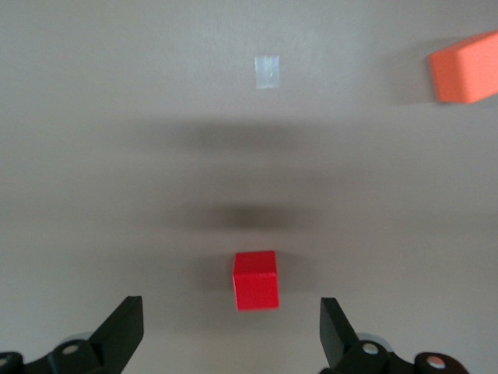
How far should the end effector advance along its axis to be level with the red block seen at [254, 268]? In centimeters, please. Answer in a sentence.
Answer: Along where the gripper points, the separation between its tips and the red block seen at [254, 268] is 17.0 cm.
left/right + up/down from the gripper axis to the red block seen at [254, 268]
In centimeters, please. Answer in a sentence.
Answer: The in-plane displacement from the gripper axis to the red block seen at [254, 268] amounts to 1.4 cm right and 4.0 cm down.
